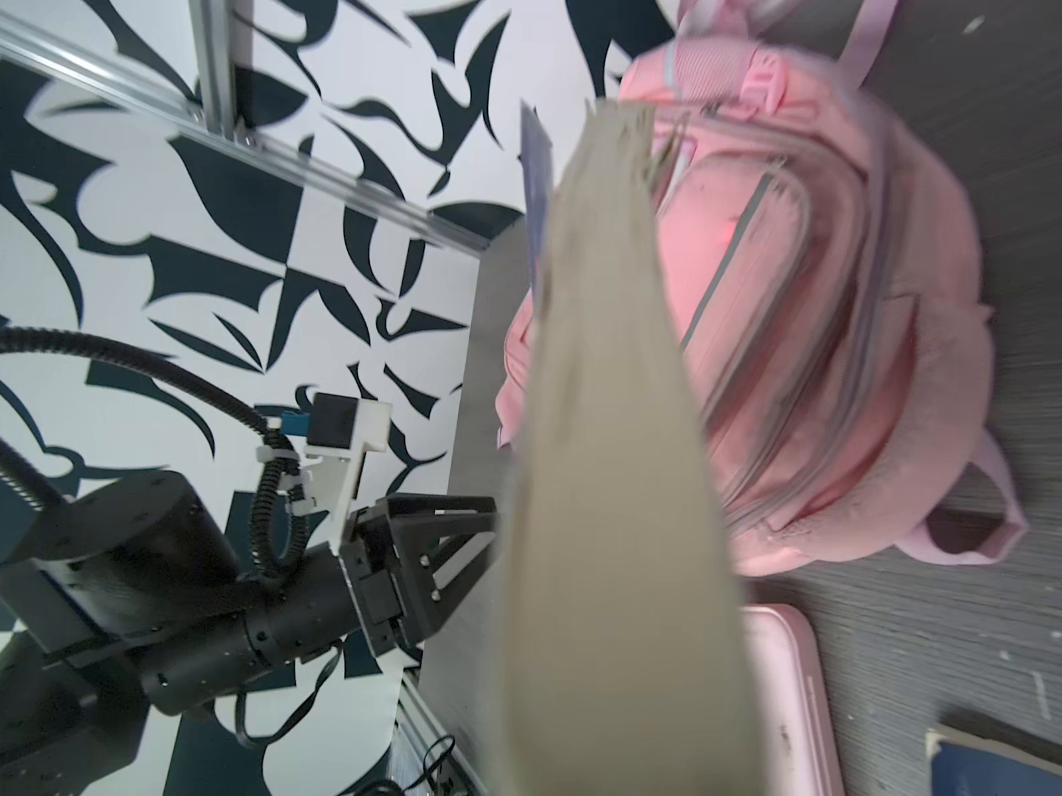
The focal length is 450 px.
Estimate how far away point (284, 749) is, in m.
0.659
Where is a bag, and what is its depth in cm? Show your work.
Location: (819, 247)
Opposite edges: (770, 46), (887, 546)
Size in the image = √((887 − 770)² + (546 − 46)²) = 514 px
True size ≈ 30.7 cm
Distance from the camera = focal length × true size / size in the image = 450 × 30.7 / 514 = 26.9 cm
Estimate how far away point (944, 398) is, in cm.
19.2
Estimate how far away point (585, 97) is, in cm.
52.8
